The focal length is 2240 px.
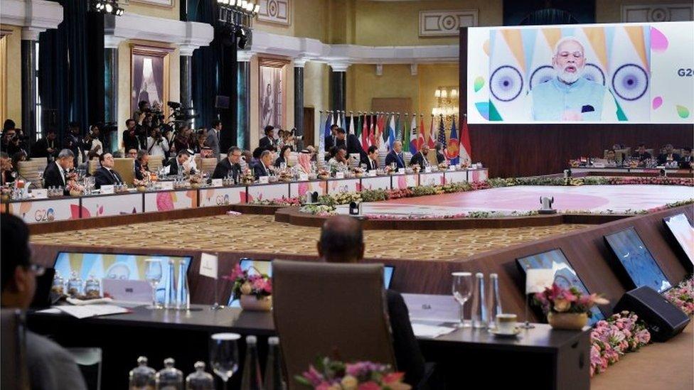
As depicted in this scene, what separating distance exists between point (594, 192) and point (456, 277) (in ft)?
58.0

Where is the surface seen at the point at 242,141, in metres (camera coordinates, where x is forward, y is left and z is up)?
(38.90, 1.82, 0.92)

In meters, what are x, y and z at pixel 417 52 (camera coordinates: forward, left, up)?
(46.13, -1.44, 2.92)

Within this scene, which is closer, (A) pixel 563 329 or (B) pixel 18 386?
(B) pixel 18 386

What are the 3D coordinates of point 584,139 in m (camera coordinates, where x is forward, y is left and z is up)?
(41.69, -4.40, 1.03)

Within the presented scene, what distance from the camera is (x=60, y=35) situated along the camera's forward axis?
30270mm

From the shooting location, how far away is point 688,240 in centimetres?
1798

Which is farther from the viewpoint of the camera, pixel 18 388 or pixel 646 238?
pixel 646 238

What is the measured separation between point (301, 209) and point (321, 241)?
1047cm

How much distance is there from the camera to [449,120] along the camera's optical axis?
154ft

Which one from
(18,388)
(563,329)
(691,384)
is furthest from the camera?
(691,384)

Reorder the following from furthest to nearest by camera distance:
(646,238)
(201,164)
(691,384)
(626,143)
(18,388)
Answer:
(626,143)
(201,164)
(646,238)
(691,384)
(18,388)

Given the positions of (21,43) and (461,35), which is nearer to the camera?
(21,43)

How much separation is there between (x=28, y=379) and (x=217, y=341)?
2102mm

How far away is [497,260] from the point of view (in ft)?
35.0

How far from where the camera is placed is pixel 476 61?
41.6 meters

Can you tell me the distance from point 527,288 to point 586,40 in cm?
3230

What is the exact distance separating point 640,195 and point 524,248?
41.6ft

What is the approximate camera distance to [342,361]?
22.1ft

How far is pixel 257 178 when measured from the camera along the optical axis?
23706 mm

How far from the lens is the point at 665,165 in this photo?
35.7 m

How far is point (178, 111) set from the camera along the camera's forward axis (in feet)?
103

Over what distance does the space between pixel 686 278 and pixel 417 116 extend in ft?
100
